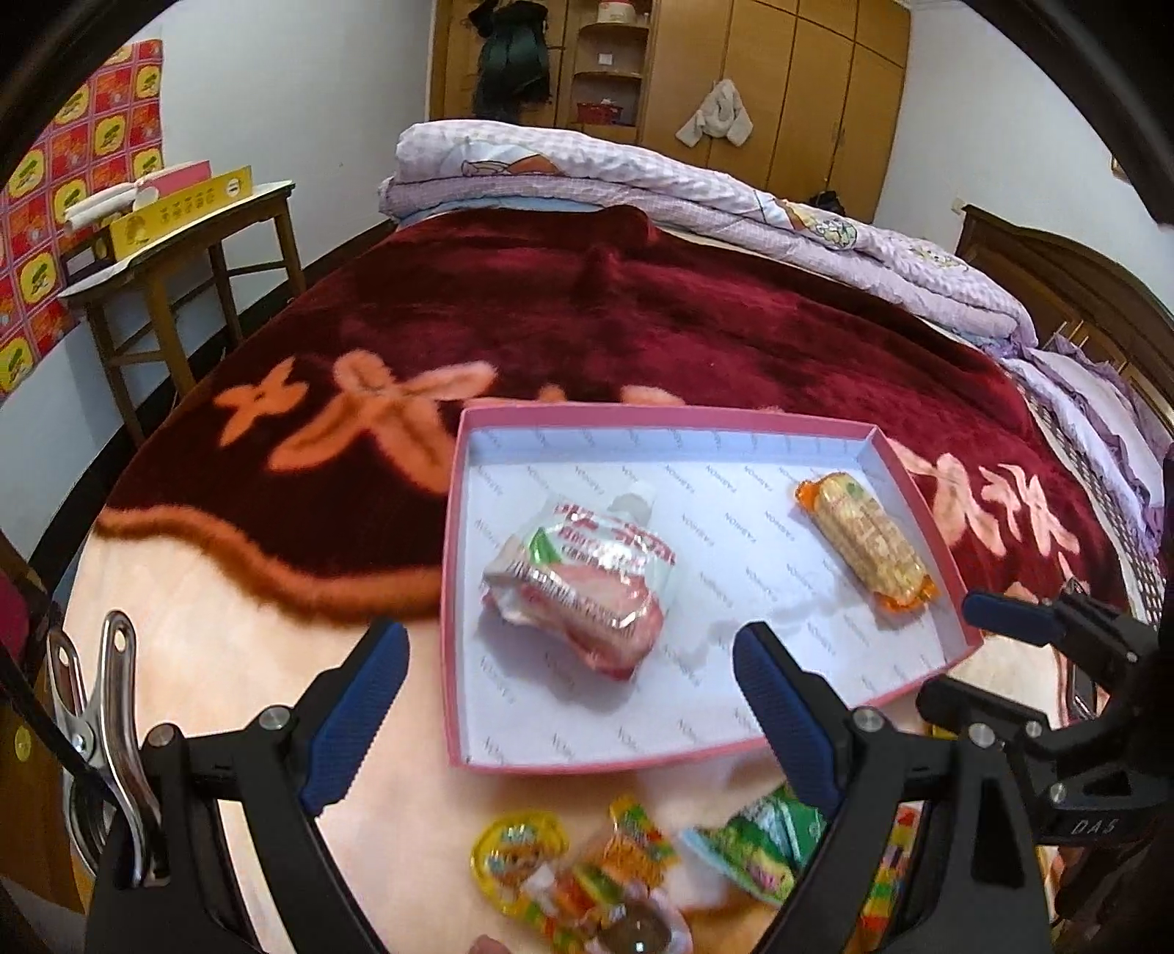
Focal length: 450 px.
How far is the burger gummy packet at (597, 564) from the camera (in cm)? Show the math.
Actual size ≈ 6.5 cm
Opposite edges: (526, 524), (668, 604)
Size in the image = √((668 − 526)² + (604 − 524)²) = 163 px
Depth = focal length × actual size / size in the image = 450 × 6.5 / 163 = 17.9 cm
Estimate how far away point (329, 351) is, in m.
0.321
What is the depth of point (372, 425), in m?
0.252
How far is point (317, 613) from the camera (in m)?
0.183
